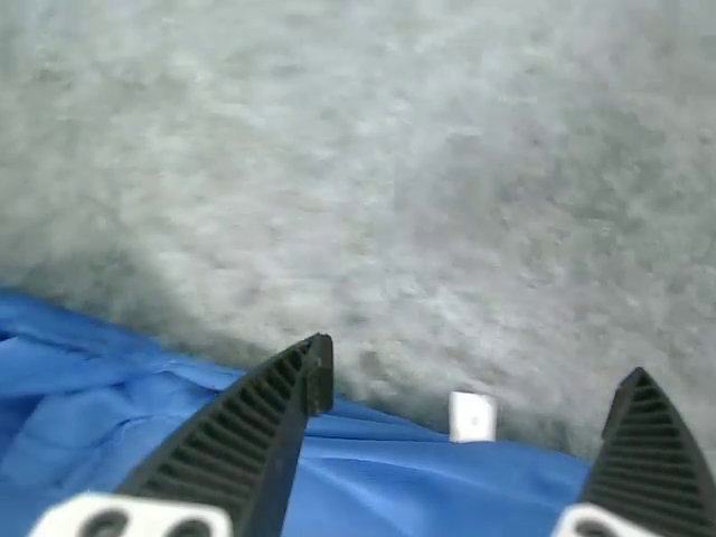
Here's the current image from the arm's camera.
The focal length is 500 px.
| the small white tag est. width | 17 mm |
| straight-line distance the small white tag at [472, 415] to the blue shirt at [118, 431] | 125 mm |
